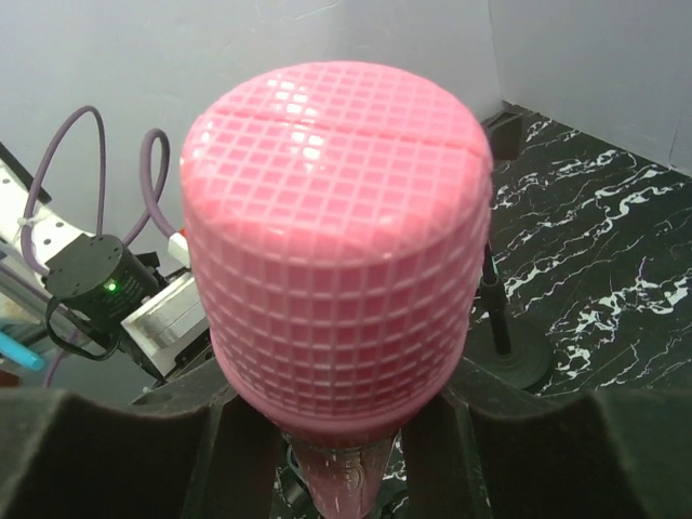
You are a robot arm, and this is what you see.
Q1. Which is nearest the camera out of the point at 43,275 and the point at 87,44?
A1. point at 43,275

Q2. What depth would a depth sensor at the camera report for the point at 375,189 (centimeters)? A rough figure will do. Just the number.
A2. 6

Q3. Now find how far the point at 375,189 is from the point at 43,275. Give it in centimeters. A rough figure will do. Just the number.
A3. 42

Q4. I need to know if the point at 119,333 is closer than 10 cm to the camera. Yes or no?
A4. No.

